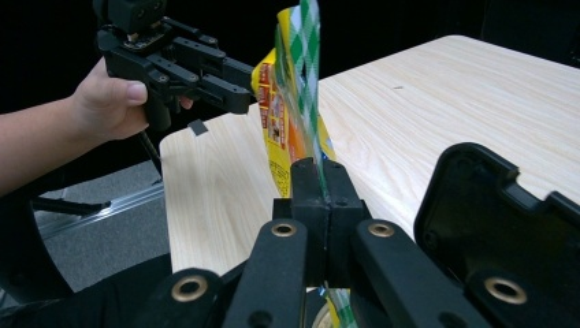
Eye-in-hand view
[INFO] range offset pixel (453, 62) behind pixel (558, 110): 135 millimeters
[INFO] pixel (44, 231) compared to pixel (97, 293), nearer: pixel (97, 293)
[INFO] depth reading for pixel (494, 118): 377 millimeters
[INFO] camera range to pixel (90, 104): 267 millimeters
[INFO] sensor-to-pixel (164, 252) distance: 1070 millimeters
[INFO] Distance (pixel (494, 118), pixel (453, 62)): 171 millimeters
